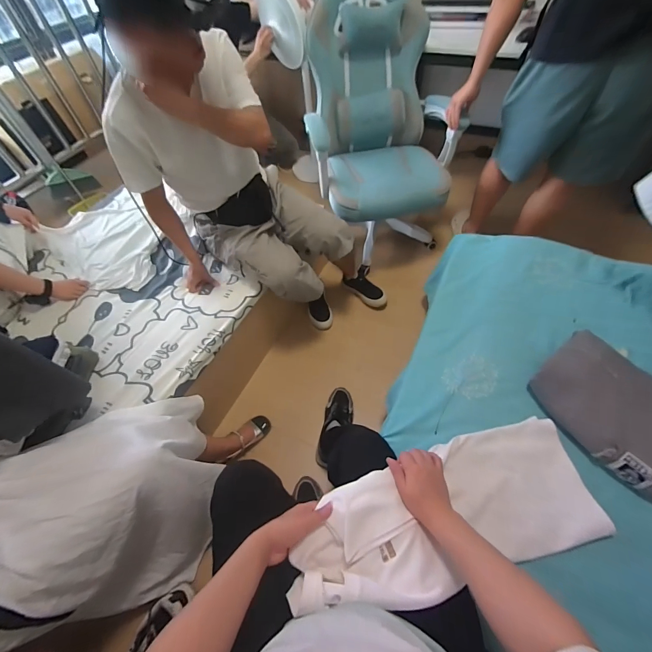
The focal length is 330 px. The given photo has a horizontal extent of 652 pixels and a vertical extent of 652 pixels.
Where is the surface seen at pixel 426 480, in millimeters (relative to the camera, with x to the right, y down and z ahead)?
(190, 290, 617)

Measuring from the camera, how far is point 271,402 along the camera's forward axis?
1.35 metres

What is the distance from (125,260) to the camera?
1.36 meters

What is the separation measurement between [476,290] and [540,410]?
425 mm

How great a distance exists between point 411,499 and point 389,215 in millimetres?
1304

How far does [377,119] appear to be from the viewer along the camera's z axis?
1732mm

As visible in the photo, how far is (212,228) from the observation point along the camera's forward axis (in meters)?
1.21

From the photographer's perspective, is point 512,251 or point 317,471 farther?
point 512,251

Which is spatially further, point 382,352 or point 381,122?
point 381,122

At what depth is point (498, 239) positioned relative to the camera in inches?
54.05

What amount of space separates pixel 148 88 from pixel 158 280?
0.67m

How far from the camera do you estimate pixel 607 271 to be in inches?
47.51

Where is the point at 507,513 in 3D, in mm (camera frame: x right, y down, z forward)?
(381, 394, 689)

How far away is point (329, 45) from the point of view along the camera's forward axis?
149.8 centimetres

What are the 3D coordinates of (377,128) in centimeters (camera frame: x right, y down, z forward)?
(27.4, -105.9, 175.5)

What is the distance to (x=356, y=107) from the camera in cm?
168.3

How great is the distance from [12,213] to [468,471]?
1922 mm

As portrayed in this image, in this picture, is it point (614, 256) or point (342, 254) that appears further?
point (614, 256)

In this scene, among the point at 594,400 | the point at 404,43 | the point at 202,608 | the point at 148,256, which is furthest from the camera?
the point at 404,43

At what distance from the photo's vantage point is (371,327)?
1527 mm

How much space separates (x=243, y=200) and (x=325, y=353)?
714 mm

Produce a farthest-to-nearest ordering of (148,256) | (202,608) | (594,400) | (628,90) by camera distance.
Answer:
(148,256)
(628,90)
(594,400)
(202,608)

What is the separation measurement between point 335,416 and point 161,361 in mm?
620
